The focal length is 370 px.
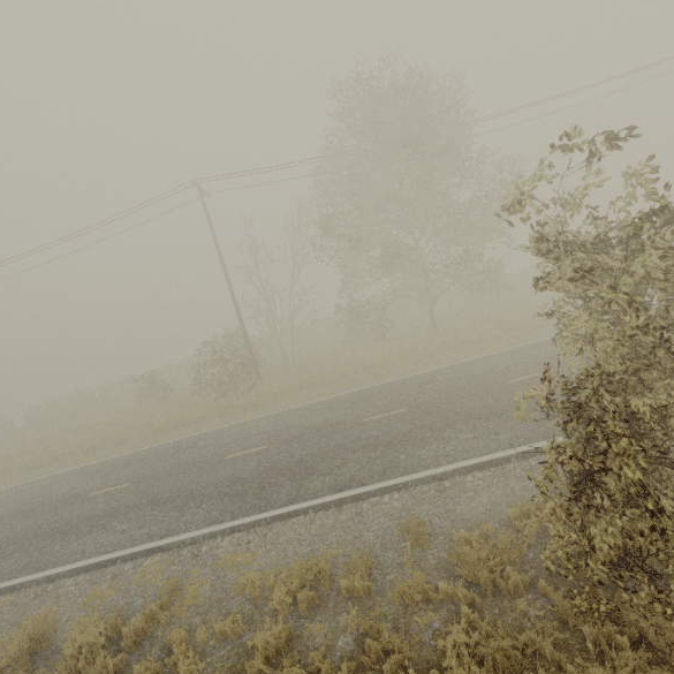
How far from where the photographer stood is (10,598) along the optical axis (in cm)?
909

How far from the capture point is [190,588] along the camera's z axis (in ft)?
24.6

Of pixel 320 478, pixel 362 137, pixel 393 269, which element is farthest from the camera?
pixel 393 269

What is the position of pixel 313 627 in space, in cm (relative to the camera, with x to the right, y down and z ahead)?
(-37, 470, 608)

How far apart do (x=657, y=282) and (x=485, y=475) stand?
5.41 meters

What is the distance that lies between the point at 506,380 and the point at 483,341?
6193mm

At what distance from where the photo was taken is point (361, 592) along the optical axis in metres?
6.32

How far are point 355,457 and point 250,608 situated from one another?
14.7 feet

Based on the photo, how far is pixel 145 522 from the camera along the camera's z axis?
10.4 meters

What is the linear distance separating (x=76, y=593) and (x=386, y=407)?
31.6 feet

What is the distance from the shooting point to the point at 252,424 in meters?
15.5

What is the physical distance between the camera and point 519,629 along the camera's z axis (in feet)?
17.6

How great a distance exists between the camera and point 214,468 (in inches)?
485

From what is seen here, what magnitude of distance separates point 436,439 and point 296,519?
13.8 ft

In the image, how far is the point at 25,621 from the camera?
820cm

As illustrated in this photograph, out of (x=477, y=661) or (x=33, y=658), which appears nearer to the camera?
(x=477, y=661)

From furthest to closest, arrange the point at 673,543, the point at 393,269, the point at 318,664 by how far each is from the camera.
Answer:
the point at 393,269
the point at 318,664
the point at 673,543

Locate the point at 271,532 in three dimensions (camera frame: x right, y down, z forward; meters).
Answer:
(-1.54, 4.58, 8.73)

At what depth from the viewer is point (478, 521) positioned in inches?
289

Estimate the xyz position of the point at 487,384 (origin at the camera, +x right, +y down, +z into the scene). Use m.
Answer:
(5.16, 1.61, 12.66)

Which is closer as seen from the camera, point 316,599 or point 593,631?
point 593,631
